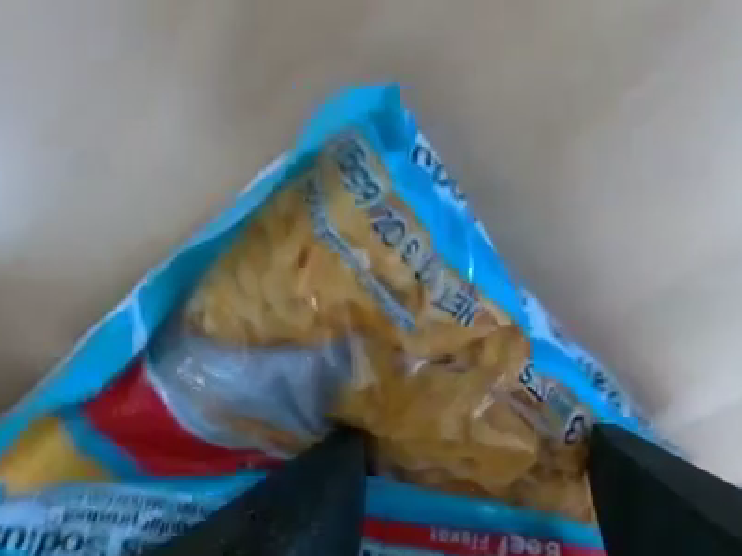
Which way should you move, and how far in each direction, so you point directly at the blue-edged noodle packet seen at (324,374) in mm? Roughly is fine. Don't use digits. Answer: Twenty-seven millimetres to the left / fourteen millimetres up
